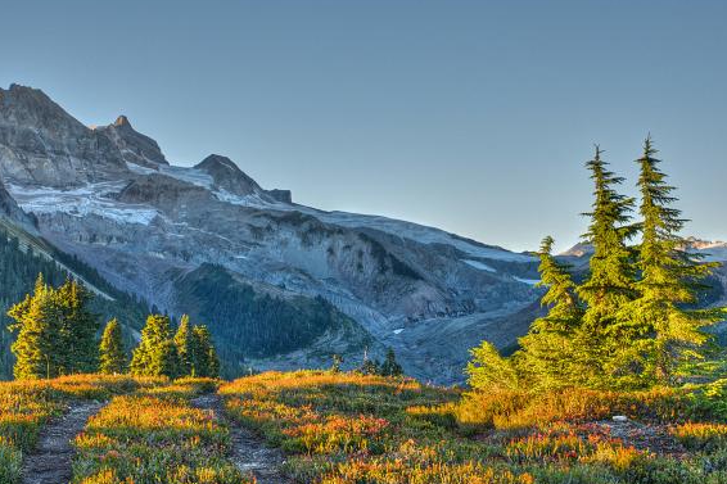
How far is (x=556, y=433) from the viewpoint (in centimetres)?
1175

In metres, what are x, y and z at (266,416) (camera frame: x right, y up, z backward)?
(-2.65, -4.78, -14.89)

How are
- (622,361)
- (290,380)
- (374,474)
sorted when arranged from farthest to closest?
1. (290,380)
2. (622,361)
3. (374,474)

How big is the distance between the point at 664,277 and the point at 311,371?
18.6m

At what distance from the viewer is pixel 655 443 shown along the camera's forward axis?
11.1 metres

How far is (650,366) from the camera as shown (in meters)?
18.4

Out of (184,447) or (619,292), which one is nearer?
(184,447)

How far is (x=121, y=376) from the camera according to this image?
25663 millimetres

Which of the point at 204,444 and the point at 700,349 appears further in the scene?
the point at 700,349

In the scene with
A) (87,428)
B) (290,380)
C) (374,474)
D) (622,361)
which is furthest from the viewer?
(290,380)

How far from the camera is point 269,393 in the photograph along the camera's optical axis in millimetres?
19859

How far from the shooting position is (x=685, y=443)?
1085 centimetres

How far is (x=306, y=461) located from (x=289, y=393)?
33.9ft

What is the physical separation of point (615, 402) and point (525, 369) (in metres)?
10.4

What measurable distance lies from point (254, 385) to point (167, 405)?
6806 millimetres

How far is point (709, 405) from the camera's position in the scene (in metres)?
12.9

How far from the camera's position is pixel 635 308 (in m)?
18.9

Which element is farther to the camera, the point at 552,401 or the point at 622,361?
the point at 622,361

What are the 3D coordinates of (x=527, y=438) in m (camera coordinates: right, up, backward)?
(3.52, -4.23, -11.70)

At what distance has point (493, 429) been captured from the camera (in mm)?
14361

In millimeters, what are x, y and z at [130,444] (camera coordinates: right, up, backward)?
(-4891, -4259, -11418)

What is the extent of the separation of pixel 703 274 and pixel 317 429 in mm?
15202

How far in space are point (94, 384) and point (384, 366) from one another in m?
55.0
